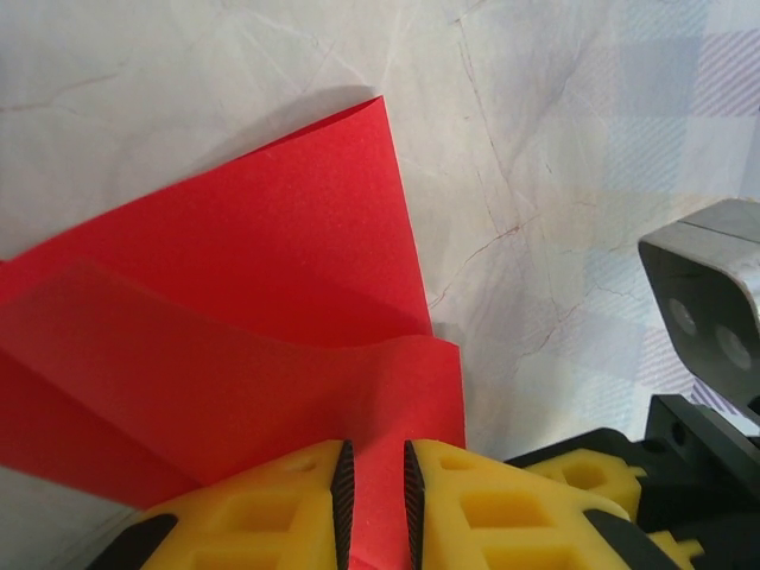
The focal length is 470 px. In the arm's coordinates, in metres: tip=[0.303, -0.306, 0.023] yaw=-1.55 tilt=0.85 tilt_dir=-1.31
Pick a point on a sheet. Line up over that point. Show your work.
Sheet: pixel (261, 297)
Going straight down, the gripper lands at: (361, 454)
Error right in the picture ≈ -0.019 m
Error up in the picture ≈ 0.037 m
Picture right, in the arm's axes = (cos(yaw), sin(yaw)) = (cos(-1.55), sin(-1.55)) = (0.021, -1.000)
Picture up, in the arm's axes = (-sin(yaw), cos(yaw)) = (1.000, 0.021)
Move = error right × picture right + error up × picture up = -0.019 × (0.021, -1.000) + 0.037 × (1.000, 0.021) = (0.037, 0.020) m
New position = tip + move = (0.303, -0.306) + (0.037, 0.020) = (0.340, -0.286) m
Distance to move = √(0.037² + 0.020²) = 0.042 m
Lined up already (within 0.02 m)? 0.042 ≥ 0.02, so no
